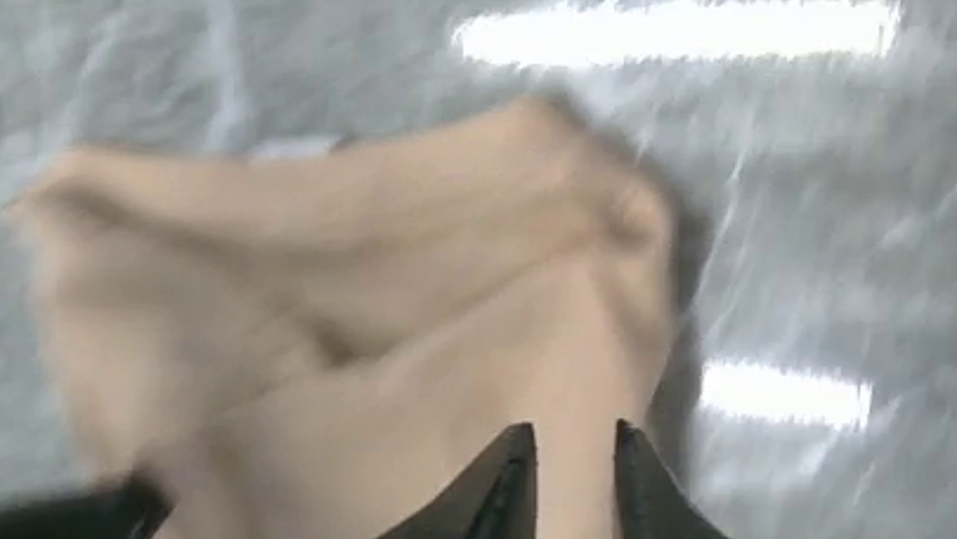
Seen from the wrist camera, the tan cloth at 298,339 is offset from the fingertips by 8.9 centimeters left.
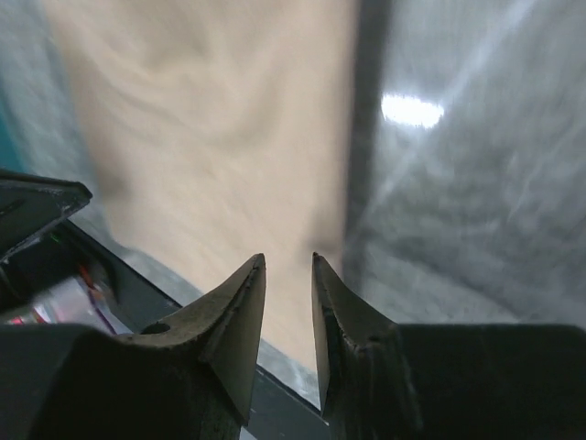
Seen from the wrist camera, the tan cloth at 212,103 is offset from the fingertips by 4.1 centimeters left.
